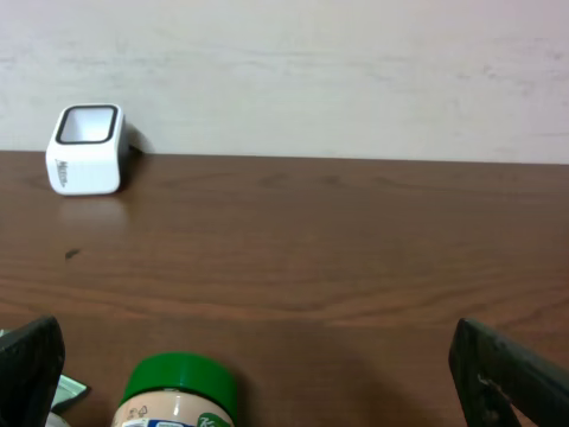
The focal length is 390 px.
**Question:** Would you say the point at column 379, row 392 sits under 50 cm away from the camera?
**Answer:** Yes.

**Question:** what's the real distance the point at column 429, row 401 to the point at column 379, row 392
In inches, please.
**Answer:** 1.3 in.

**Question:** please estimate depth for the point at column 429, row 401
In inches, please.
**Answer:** 10.7 in.

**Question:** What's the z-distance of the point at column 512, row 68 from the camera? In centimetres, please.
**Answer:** 57.3 cm.

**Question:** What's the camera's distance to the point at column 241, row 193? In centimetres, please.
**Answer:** 51.4 cm.

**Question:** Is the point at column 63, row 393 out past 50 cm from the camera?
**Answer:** No.

